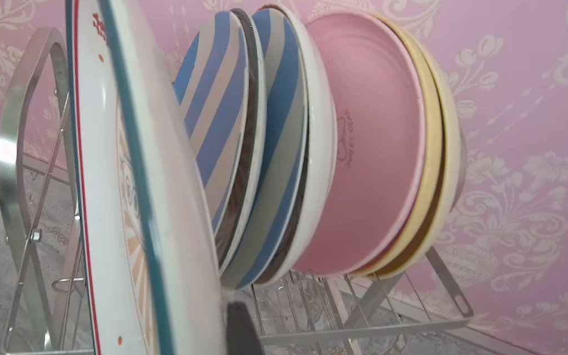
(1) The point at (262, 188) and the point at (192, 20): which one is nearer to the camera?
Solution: The point at (262, 188) is in front.
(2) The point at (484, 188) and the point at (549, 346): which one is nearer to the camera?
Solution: The point at (484, 188) is in front.
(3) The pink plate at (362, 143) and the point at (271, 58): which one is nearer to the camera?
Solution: The point at (271, 58) is in front.
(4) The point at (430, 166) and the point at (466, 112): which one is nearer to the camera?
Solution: The point at (430, 166) is in front.
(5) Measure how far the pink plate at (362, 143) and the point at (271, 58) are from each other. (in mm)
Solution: About 99 mm, straight-line.
